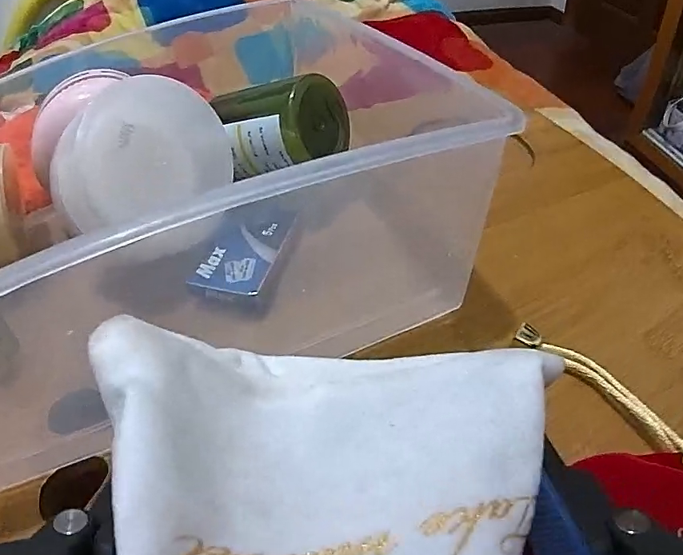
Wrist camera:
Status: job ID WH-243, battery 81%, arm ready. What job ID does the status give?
WH-243
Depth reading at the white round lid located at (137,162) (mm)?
153 mm.
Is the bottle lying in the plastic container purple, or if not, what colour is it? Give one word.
Green
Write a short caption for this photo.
A soft pouch held up beside a see-through storage container.
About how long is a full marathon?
About 42.2 kilometres
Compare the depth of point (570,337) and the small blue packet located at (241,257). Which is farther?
Point (570,337).
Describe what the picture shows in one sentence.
A white cloth pouch with gold lettering is in front of a clear plastic bin on a wooden surface, and the bin holds round jars, a bottle and a small blue box.
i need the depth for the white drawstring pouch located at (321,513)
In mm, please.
76 mm.
